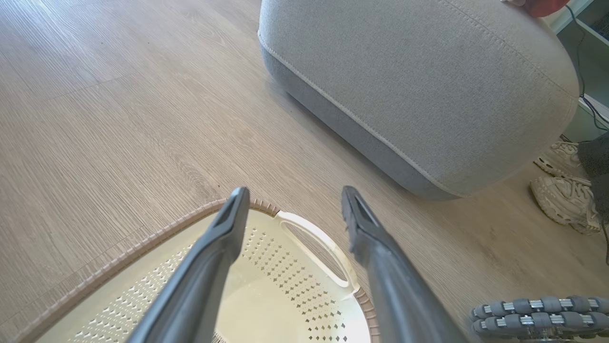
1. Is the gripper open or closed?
It is open.
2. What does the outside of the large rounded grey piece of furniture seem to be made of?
It seems to be covered in woven fabric.
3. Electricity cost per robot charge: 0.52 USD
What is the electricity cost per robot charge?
0.52 USD
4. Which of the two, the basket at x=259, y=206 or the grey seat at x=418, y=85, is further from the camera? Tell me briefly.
The grey seat is farther.
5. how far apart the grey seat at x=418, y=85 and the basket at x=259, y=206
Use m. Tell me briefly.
About 0.305 metres apart.
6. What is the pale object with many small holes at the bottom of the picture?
It is a cream-coloured basket with a handle opening in its rim.
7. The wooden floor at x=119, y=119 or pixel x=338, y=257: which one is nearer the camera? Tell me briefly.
Pretty sure it's pixel x=338, y=257.
